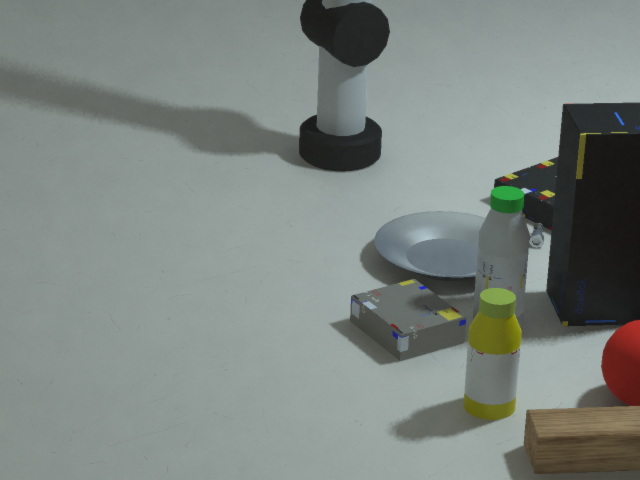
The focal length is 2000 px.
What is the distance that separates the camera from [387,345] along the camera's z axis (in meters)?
1.794

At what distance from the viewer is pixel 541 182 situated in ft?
6.784

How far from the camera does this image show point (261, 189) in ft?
6.882

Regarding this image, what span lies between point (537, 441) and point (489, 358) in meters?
0.095

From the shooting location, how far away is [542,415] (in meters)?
1.638

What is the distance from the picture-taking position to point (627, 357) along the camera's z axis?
1.685m

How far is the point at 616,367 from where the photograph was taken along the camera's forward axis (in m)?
1.692

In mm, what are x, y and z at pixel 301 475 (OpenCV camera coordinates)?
(-15, 190, 1611)

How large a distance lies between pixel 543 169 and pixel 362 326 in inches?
14.49

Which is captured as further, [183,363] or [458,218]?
[458,218]

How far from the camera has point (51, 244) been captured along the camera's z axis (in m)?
1.969

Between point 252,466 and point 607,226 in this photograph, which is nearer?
point 252,466

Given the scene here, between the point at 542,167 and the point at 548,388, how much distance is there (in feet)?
1.352

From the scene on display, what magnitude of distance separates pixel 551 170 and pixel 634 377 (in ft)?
1.494

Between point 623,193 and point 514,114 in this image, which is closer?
point 623,193

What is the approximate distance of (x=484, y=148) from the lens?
2211 mm

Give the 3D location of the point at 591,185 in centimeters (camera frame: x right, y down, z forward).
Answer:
(24.3, -4.9, 178.6)
